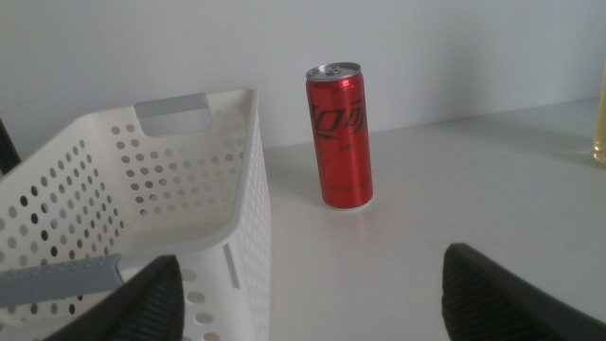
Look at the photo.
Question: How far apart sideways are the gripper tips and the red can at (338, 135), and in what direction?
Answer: Right: 0.030 meters.

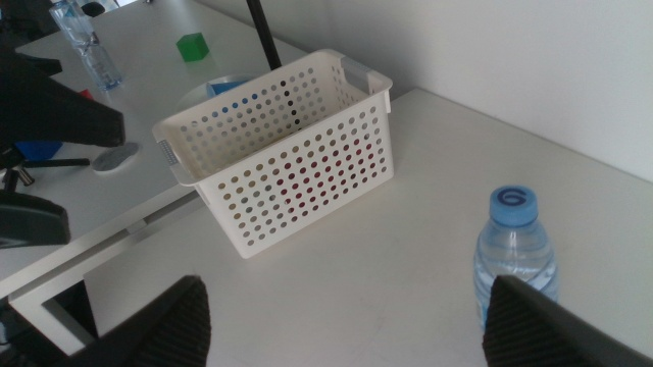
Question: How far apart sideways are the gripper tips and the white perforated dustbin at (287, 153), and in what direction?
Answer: Left: 0.051 meters.

